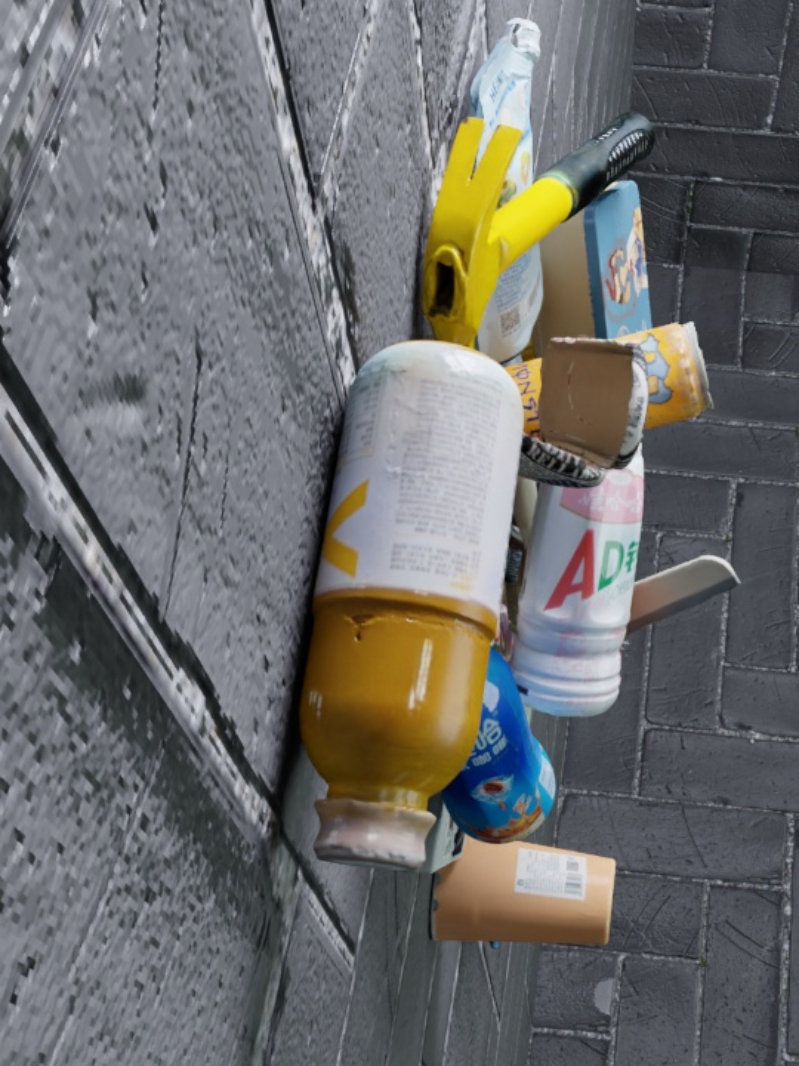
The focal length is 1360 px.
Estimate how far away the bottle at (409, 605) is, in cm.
49.6
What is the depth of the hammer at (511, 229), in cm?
75.6
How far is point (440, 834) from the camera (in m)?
0.85
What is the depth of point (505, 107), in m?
0.76
